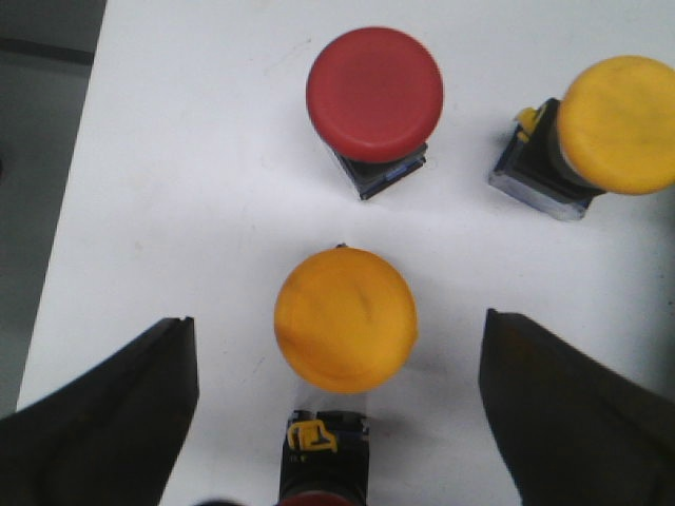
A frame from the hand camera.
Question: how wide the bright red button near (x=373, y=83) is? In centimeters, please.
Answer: About 3.7cm.

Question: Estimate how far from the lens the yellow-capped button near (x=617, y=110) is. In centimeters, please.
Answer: About 13.9cm.

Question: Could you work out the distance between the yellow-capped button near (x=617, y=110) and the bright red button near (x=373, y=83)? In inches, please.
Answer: About 2.6in.

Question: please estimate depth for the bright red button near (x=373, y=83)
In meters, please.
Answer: About 0.143m.

